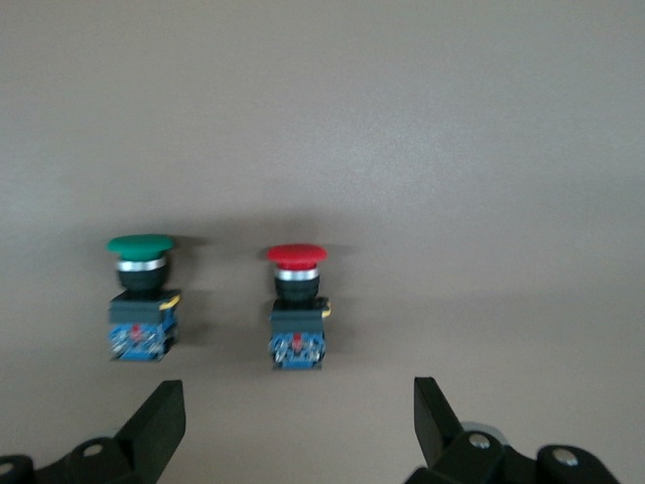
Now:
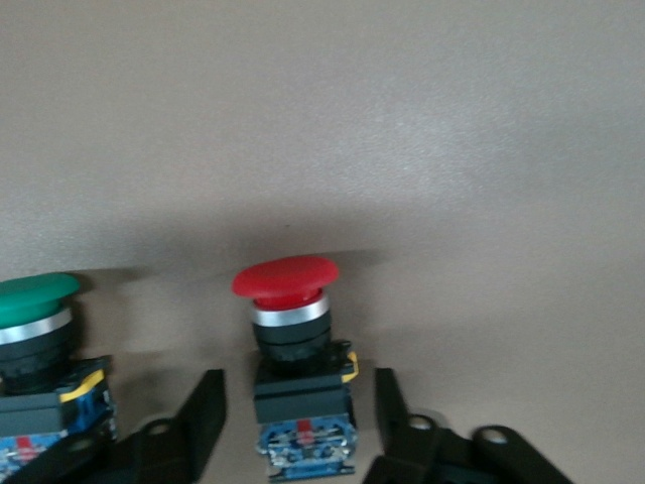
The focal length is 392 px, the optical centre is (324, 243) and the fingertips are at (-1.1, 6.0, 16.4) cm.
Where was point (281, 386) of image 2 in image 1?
[287, 314]
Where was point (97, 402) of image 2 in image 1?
[171, 316]
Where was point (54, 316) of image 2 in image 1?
[157, 260]
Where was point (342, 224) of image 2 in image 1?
[332, 228]
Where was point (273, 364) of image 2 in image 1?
[283, 301]
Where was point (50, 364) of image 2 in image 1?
[153, 287]
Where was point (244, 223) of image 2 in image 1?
[274, 220]
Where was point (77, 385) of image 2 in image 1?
[168, 301]
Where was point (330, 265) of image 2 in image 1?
[322, 251]
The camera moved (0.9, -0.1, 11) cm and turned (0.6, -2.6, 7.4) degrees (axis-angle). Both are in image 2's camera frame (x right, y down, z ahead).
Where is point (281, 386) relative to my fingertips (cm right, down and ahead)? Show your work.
Match in image 1: (287, 314)
Lens distortion: small
Corrected for the turn = (287, 314) rotated by (-0.6, 2.6, -7.4) degrees = (314, 321)
Parallax in y = 321 - 386 = -65 px
Pixels from centre = 321 - 243 = 78 px
Depth = (focal length × move down - pixels from centre × move ahead) / parallax = (392 × (-0.1) - 78 × 11) / (-65) = (-39.2 - 858) / (-65) = -897.2 / (-65) = 13.8 cm
Right of the camera = (x - centre x) × depth / focal length = (281 - 324) × 13.8 / 392 = -1.5 cm
Down from the camera = (y - centre y) × depth / focal length = (386 - 243) × 13.8 / 392 = 5.0 cm
From the fingertips = (right, down, depth) - fingertips = (-1.5, 5.0, 13.8) - (-1.1, 6.0, 16.4) = (-0.4, -1.0, -2.6) cm
Between the fingers? maybe
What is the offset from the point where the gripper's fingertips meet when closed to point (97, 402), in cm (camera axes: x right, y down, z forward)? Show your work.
Match in image 1: (171, 316)
Lens distortion: small
Corrected for the turn = (171, 316) rotated by (-0.6, 2.6, -7.4) degrees = (202, 337)
Parallax in x = 202 - 97 = 105 px
Pixels from centre = 202 - 324 = -122 px
Depth = (focal length × move right - pixels from centre × move ahead) / parallax = (392 × 0.9 - (-122) × 11) / 105 = (352.8 - (-1342)) / 105 = 1694.8 / 105 = 16.1 cm
Right of the camera ≈ -9.5 cm
Down from the camera ≈ 6.6 cm
From the fingertips = (right, down, depth) - fingertips = (-9.5, 6.6, 16.1) - (-1.1, 6.0, 16.4) = (-8.4, 0.6, -0.3) cm
Between the fingers? no
